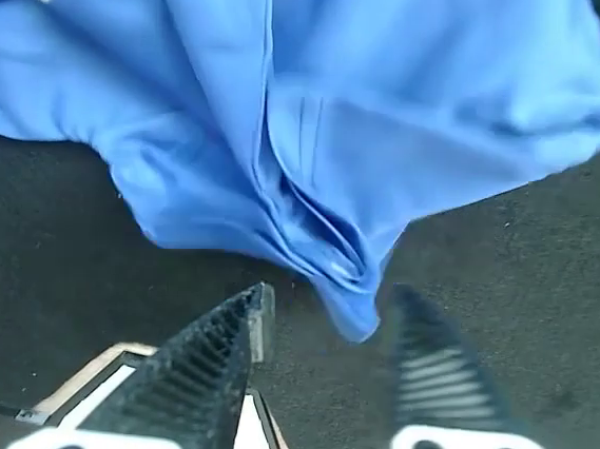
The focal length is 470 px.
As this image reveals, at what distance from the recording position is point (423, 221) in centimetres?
21.1

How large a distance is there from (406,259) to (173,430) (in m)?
0.152

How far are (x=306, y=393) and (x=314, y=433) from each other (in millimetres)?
24

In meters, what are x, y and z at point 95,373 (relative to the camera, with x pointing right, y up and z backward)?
(-0.099, -0.072, -0.232)

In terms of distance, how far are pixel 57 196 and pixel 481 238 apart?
185 mm

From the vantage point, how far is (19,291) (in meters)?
0.217

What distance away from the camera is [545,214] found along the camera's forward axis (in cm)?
21.0

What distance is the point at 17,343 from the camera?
22.5 cm

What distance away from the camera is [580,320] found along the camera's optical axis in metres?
0.227

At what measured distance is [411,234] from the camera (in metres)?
0.212

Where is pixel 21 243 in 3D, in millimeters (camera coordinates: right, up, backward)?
(-122, -9, -210)

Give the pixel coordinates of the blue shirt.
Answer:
(333, 138)

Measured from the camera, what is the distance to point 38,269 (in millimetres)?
214

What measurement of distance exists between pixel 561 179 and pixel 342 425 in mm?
157

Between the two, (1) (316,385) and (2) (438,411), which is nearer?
(2) (438,411)

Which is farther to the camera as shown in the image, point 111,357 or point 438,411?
point 111,357

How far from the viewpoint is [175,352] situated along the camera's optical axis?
102mm
